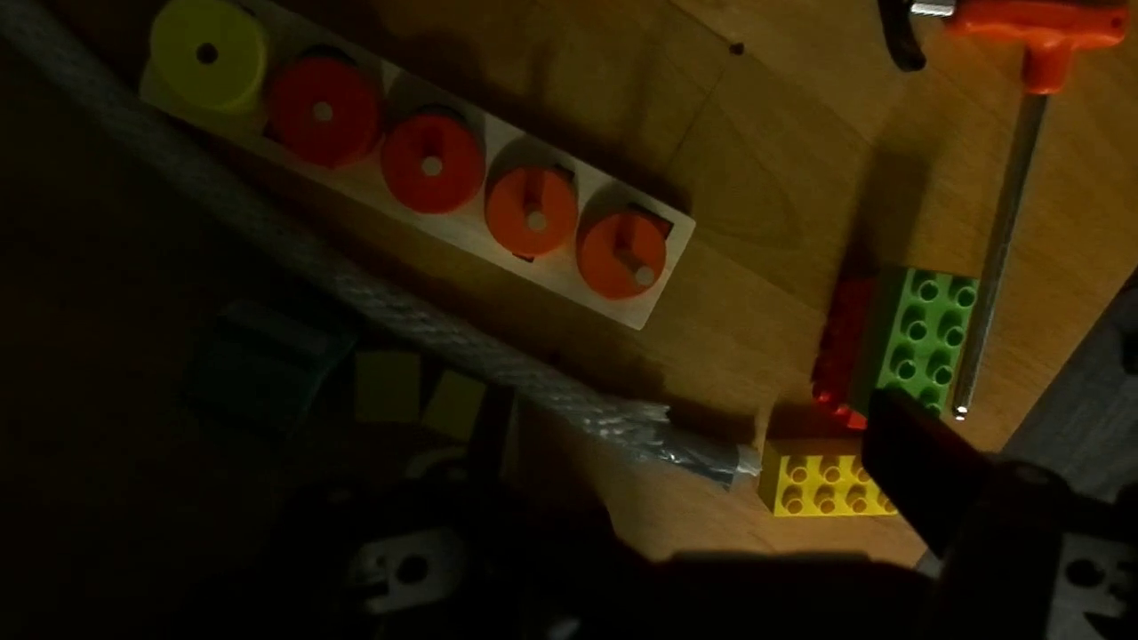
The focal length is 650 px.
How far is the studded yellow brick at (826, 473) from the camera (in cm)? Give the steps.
Actual span ≈ 3.6 cm
Opposite edges: (826, 439), (827, 516)
Span in pixels = √((827 − 826)² + (516 − 439)²) = 77 px
Distance from the camera = focal length × actual span / span in pixels = 650 × 3.6 / 77 = 30.4 cm
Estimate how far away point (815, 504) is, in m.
0.308
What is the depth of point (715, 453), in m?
0.299
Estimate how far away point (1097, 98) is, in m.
0.294
